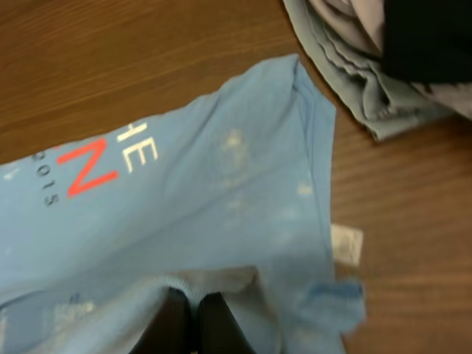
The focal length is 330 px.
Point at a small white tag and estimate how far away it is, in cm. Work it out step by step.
Position in the image: (347, 237)
Opposite edges: (342, 262), (348, 227)
Apparent size = sqrt((348 - 342)^2 + (262 - 227)^2) = 36 px
Physical size ≈ 2.7 cm
Depth = focal length * physical size / apparent size = 330 * 2.7 / 36 = 24.8 cm
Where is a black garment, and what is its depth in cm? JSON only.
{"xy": [450, 36], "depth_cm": 17.4}
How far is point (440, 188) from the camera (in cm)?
24.4
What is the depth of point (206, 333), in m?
0.064
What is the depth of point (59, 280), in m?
0.306
